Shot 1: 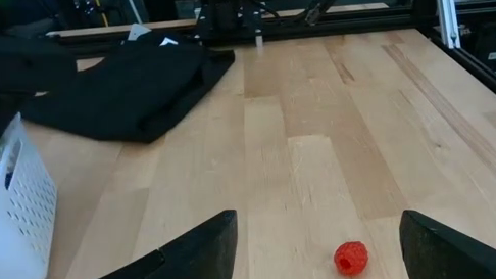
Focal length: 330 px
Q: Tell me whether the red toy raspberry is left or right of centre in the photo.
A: right
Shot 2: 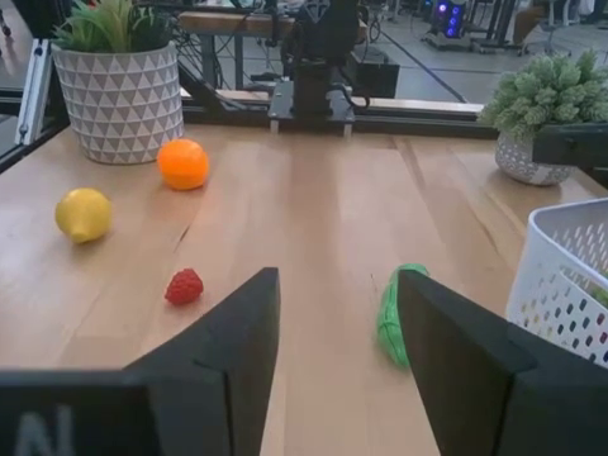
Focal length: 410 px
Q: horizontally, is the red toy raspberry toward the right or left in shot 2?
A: left
